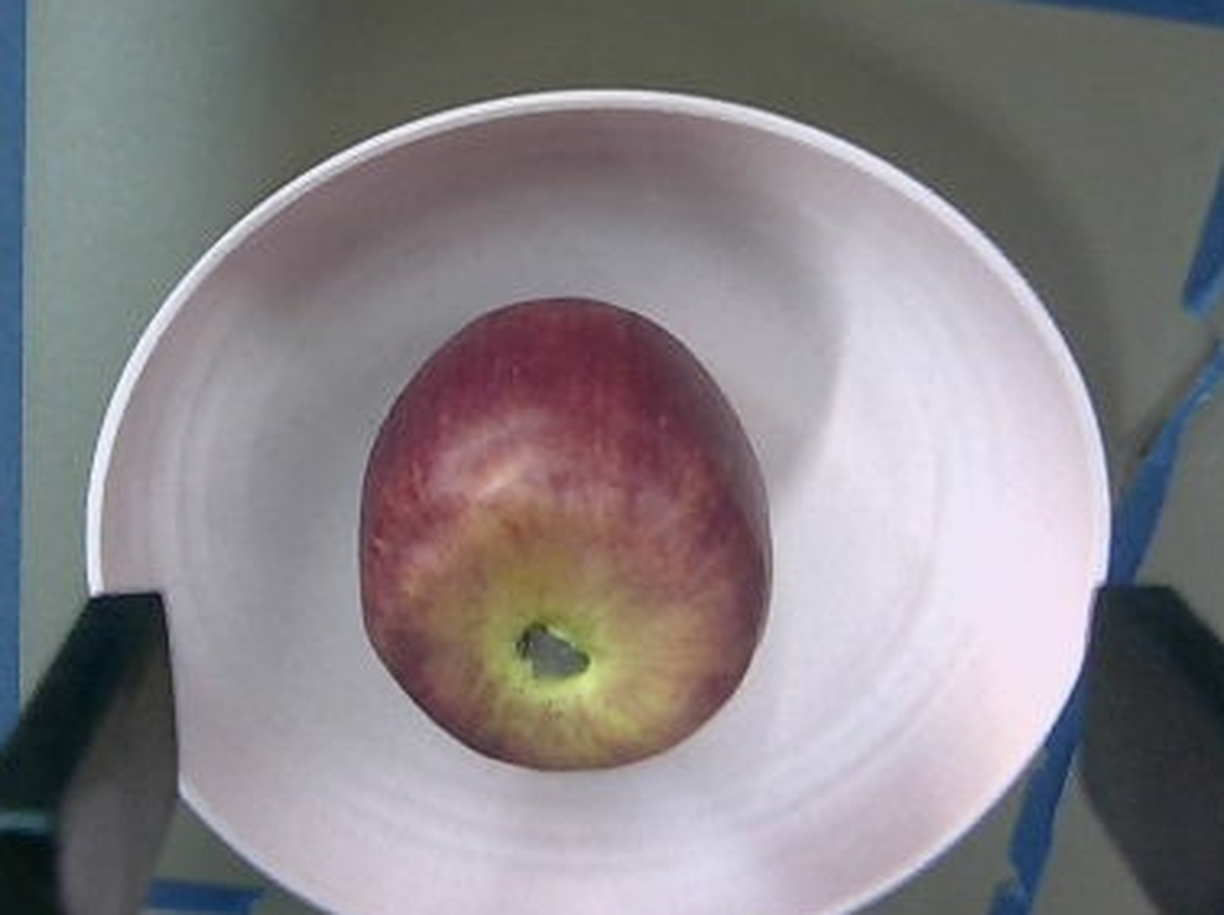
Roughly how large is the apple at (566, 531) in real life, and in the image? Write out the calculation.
Physical size ≈ 8.0 cm
Endpoints: (566, 300), (566, 767)
Size in the image = 767 − 300 = 467 px
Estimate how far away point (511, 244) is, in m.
0.289
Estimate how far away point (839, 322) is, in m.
0.293
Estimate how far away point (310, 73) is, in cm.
28.4
